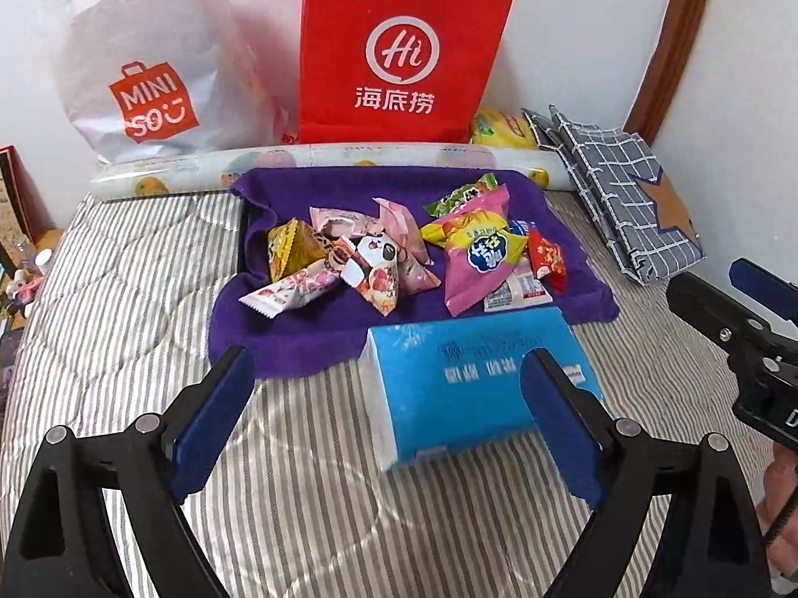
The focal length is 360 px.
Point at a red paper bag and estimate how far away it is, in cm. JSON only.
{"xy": [398, 32], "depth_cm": 34.1}
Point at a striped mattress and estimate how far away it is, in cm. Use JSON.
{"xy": [298, 522], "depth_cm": 17.3}
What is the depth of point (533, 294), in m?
0.308
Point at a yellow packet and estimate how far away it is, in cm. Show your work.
Location: (294, 246)
Edges: (282, 224), (304, 268)
Apparent size = sqrt((304 - 282)^2 + (268 - 224)^2) = 49 px
True size ≈ 3.8 cm
Depth = focal length * true size / apparent size = 360 * 3.8 / 49 = 27.9 cm
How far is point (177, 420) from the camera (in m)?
0.068
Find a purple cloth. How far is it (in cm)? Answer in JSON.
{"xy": [301, 343], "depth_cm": 22.8}
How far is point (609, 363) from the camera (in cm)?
29.4
